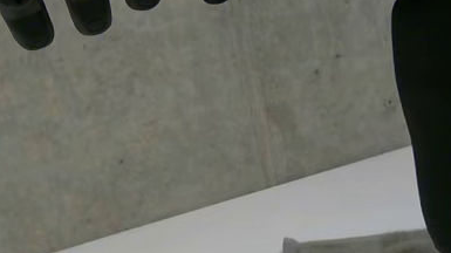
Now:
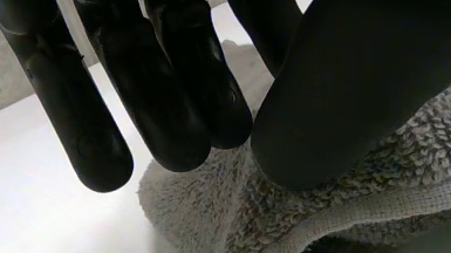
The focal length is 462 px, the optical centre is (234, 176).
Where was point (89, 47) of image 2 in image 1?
[275, 170]
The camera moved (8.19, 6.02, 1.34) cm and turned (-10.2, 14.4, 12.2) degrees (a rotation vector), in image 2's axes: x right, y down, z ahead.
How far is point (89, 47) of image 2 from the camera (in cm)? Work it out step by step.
Same point in image 1: (275, 170)
Lens distortion: small
Without the rotation = (275, 170) rotated by (10.2, -14.4, -12.2) degrees = (147, 90)
Shift in x = 147 - 89 = 58 px
Pixels from centre = 147 - 234 = -87 px
Depth = (focal length × move right - pixels from centre × move ahead) / shift = (462 × 8.19 - (-87) × 1.34) / 58 = (3783.78 - (-116.58)) / 58 = 3900.36 / 58 = 67.2 cm
